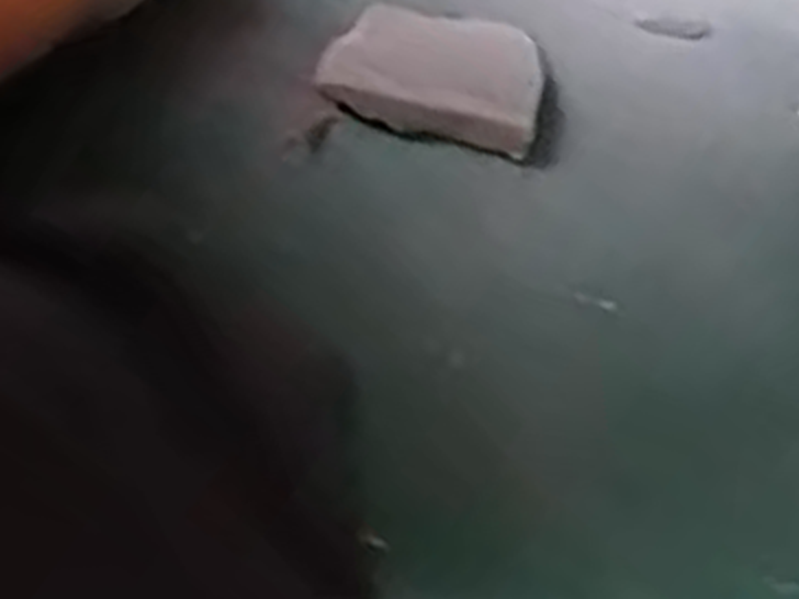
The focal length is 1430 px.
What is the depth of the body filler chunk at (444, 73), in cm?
67.4
